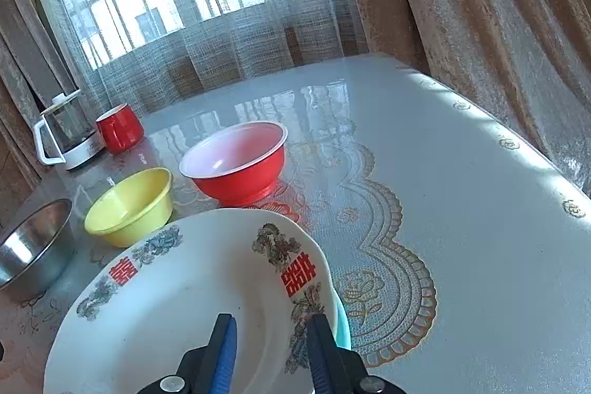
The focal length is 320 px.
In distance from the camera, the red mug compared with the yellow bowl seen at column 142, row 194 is farther.
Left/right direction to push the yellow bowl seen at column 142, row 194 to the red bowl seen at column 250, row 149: right.
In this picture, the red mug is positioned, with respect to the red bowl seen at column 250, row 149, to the left.
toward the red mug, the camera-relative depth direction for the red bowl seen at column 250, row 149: farther
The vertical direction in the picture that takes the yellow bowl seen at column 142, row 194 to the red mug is up.
